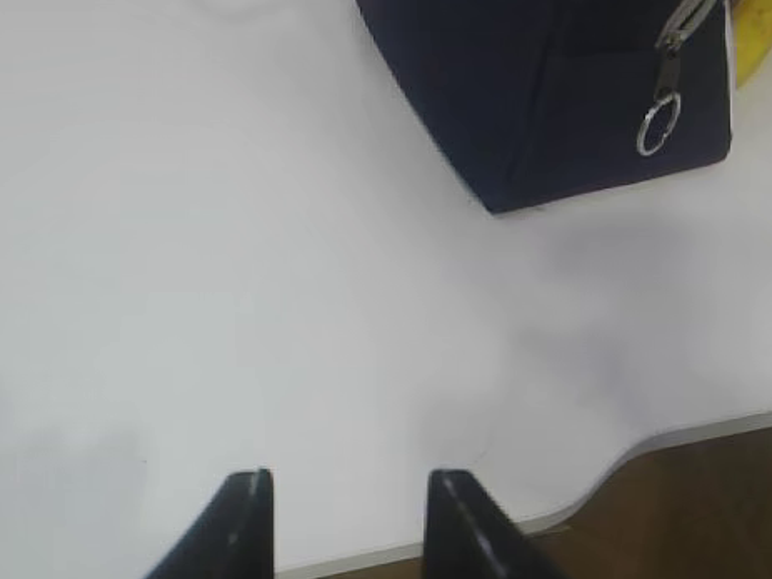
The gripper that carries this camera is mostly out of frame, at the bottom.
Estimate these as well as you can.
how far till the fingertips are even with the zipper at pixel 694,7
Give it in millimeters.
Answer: Approximately 284 millimeters.
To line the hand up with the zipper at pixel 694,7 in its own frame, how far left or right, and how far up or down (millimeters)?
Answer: Move the gripper 152 millimeters to the right and 71 millimeters up.
